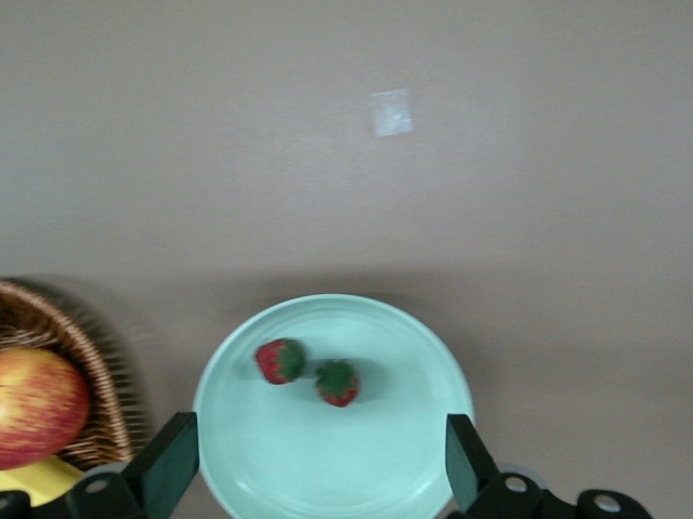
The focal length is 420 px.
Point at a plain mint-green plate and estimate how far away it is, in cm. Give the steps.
Pixel: (285, 454)
Edge pixels: (194, 406), (471, 406)
Span in pixels = 471 − 194 = 277 px
Actual span ≈ 19.3 cm
Distance from the camera = focal length × actual span ÷ span in pixels = 420 × 19.3 ÷ 277 = 29.3 cm
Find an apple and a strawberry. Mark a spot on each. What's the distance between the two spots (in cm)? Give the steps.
Apple: pixel (44, 391), depth ≈ 25.8 cm
Strawberry: pixel (279, 359), depth ≈ 28.2 cm
Offset in the image plane ≈ 14.3 cm
Depth offset = 28.2 − 25.8 = 2.4 cm
Total distance = √(offset in the image plane² + depth offset²) = √(14.3² + 2.4²) = 14.5 cm
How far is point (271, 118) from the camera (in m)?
0.295
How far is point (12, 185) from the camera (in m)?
0.301
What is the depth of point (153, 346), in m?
0.315
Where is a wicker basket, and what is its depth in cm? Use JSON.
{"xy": [33, 321], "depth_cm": 29.9}
